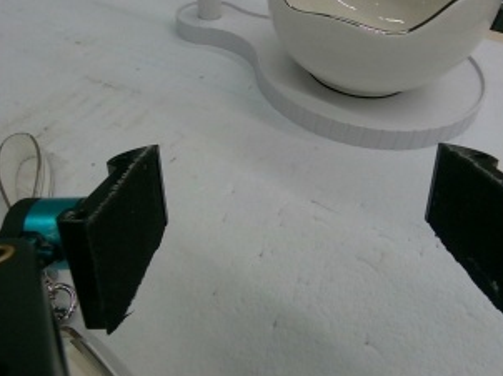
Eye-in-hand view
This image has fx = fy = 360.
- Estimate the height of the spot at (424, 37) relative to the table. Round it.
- Its height is 6 centimetres.
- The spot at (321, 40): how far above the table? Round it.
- It's 5 centimetres up.
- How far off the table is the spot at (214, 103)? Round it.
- Its height is 0 centimetres.
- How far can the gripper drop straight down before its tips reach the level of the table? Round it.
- The tips are 6 centimetres up.
